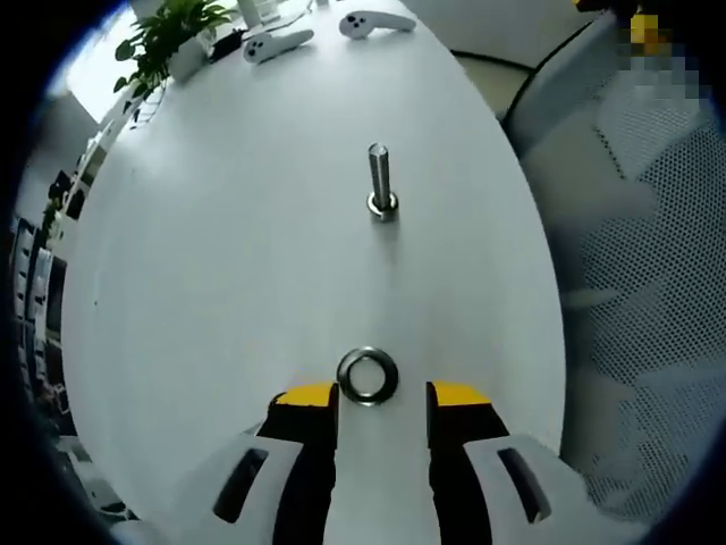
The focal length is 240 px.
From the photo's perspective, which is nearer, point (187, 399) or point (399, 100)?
point (187, 399)

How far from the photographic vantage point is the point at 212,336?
0.490 ft

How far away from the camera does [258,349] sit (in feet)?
0.477

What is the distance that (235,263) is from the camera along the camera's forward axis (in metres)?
0.163

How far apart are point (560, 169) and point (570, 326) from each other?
139mm

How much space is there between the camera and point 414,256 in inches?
6.07

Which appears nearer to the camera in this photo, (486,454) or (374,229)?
(486,454)

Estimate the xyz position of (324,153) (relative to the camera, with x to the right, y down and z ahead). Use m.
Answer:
(-0.045, -0.103, 0.182)

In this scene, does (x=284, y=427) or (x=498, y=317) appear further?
(x=498, y=317)

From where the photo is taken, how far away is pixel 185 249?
0.172 m

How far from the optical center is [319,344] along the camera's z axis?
5.67 inches

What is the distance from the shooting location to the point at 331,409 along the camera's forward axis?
8.2 cm

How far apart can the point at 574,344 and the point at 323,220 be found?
218mm

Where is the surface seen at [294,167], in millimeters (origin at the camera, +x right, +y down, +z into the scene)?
(-71, -92, 182)

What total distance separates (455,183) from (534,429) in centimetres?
19.4

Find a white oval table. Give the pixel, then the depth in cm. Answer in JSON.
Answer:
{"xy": [227, 284], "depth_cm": 15.9}

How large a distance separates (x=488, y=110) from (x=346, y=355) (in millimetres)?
264

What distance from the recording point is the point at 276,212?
171mm
